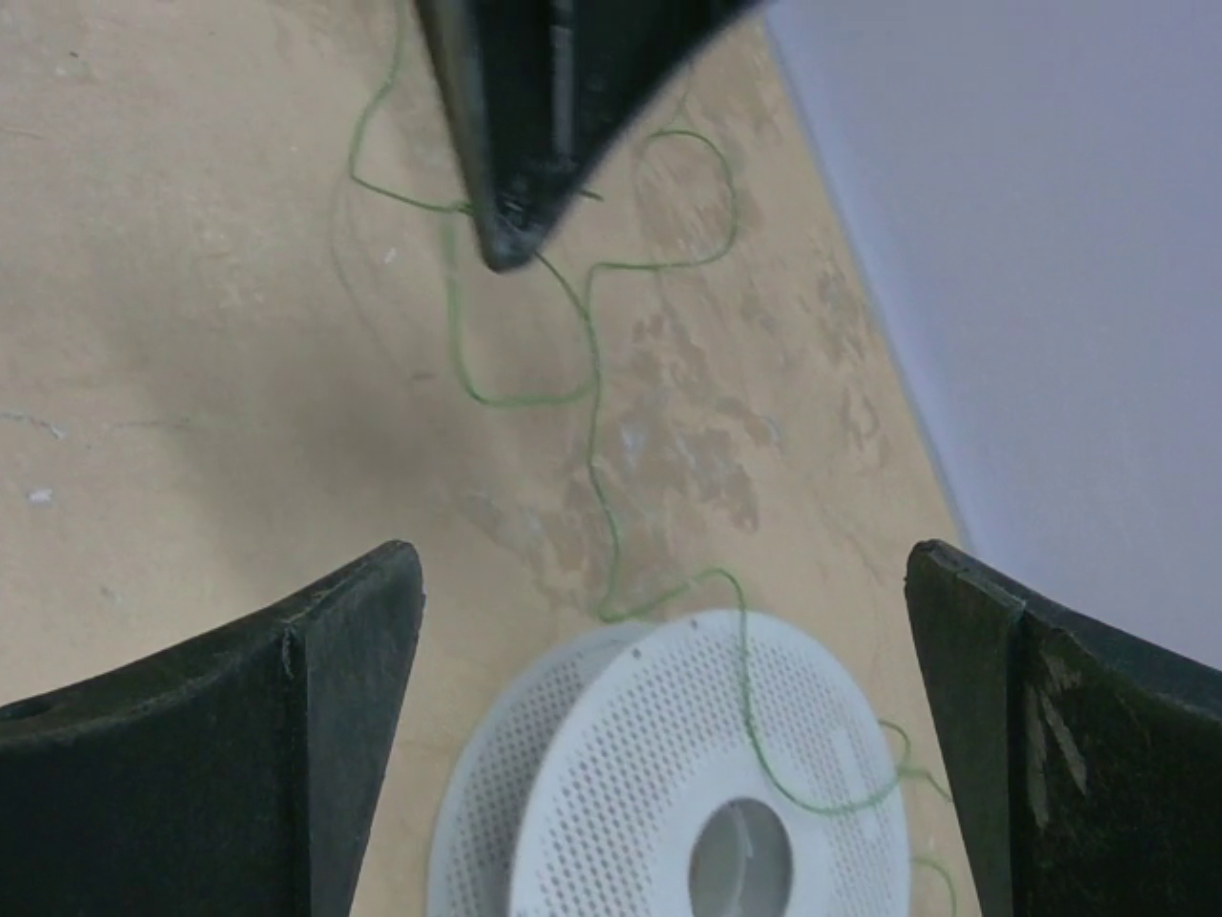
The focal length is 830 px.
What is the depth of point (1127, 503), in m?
0.53
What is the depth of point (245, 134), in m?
0.32
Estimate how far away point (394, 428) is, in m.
0.33
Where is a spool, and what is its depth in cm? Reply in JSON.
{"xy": [613, 812], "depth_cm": 28.3}
